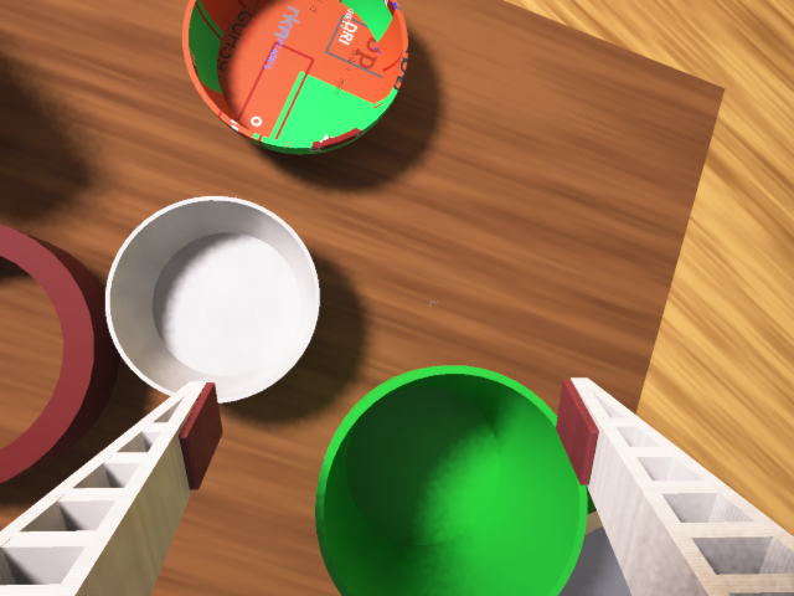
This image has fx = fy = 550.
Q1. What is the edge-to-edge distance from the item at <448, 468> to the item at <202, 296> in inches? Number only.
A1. 1.0

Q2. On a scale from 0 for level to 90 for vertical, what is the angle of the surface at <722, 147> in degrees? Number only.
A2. 0

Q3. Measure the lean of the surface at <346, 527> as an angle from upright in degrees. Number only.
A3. 9

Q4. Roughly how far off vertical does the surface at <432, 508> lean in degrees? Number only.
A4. 90

